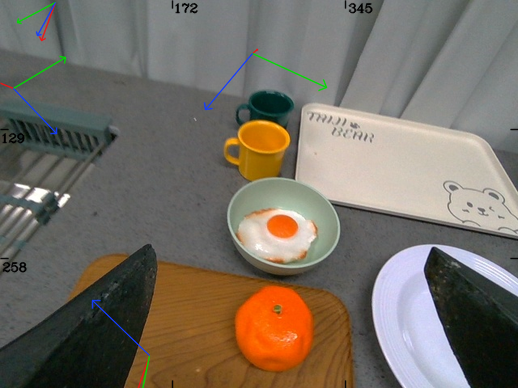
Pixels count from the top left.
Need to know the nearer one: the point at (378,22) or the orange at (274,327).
The orange at (274,327).
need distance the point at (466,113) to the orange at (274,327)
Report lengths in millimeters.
591 mm.
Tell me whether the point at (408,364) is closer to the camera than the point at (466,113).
Yes.
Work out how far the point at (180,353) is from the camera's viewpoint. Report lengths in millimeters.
307 mm.
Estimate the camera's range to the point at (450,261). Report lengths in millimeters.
90 mm.
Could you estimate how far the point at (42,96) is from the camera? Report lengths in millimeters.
610 mm.
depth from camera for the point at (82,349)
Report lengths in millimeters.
65 mm.
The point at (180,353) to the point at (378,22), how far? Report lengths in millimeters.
556 mm.
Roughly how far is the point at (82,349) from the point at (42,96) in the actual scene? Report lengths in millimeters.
699 mm.
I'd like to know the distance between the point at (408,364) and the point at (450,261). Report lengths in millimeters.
279 mm.
